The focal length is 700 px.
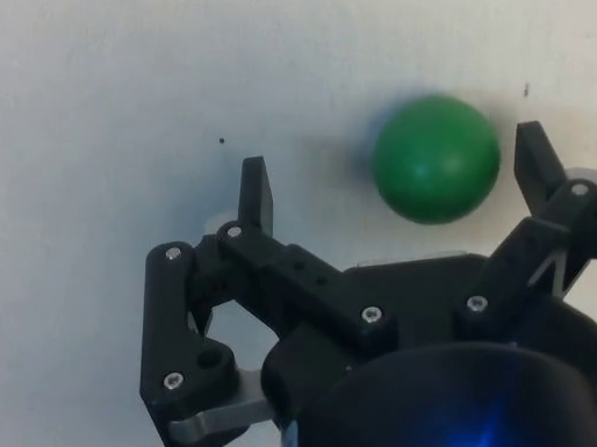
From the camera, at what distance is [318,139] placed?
0.892 ft

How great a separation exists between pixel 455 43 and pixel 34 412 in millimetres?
299

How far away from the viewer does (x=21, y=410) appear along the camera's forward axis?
39.1cm

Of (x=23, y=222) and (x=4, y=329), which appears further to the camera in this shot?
(x=4, y=329)

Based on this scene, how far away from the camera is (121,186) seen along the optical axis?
0.957 feet

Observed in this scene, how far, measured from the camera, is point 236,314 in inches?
13.11

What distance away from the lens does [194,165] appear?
283mm

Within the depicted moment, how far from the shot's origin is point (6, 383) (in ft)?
1.238

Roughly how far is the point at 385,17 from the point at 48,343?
0.231 meters

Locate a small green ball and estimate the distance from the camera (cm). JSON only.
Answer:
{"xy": [434, 158], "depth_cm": 23.0}

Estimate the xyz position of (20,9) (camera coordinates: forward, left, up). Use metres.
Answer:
(0.249, 0.095, 0.073)

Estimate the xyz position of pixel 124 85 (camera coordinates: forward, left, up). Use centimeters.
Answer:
(26.3, 6.4, 5.1)

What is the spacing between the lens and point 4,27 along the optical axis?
253 mm

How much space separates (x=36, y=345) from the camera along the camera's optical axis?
356 mm

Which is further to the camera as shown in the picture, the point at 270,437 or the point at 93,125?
the point at 270,437

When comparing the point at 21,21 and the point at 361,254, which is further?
the point at 361,254
